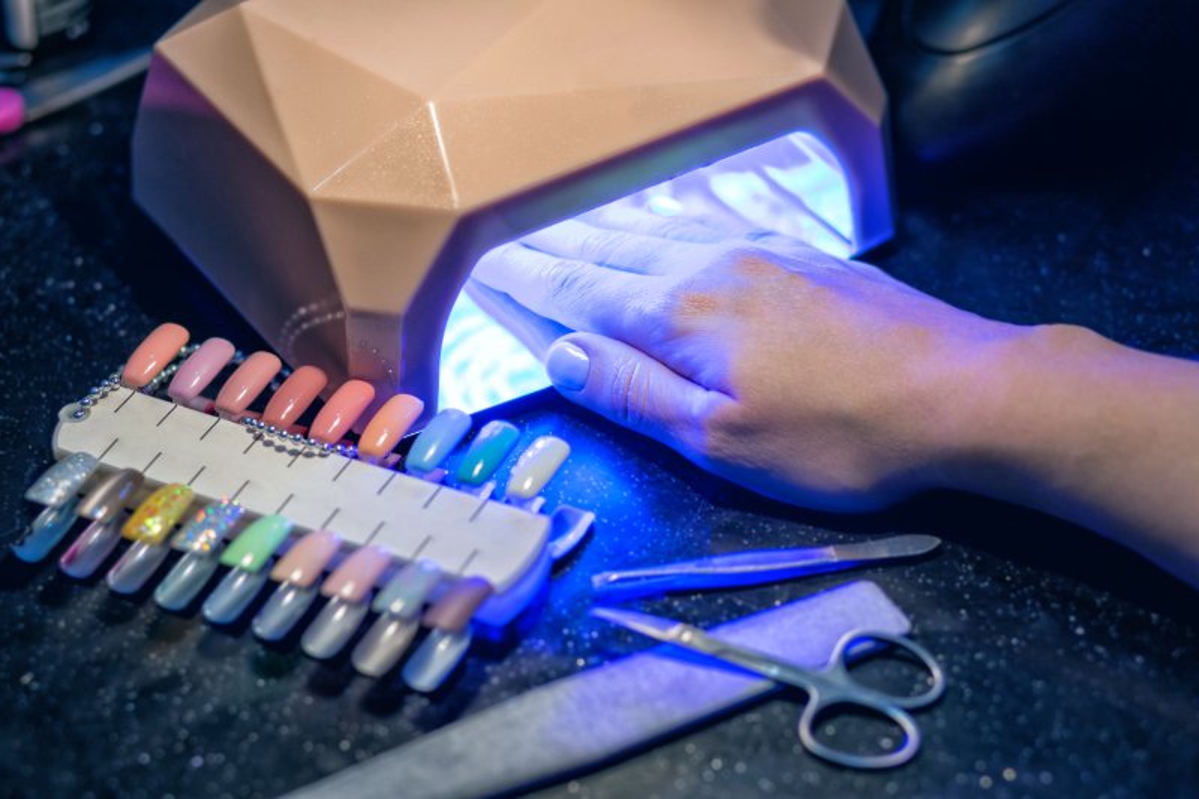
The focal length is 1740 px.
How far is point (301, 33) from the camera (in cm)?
52.4
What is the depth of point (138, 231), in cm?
61.7
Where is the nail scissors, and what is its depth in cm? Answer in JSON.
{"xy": [813, 682], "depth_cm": 44.7}
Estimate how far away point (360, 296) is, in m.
0.499
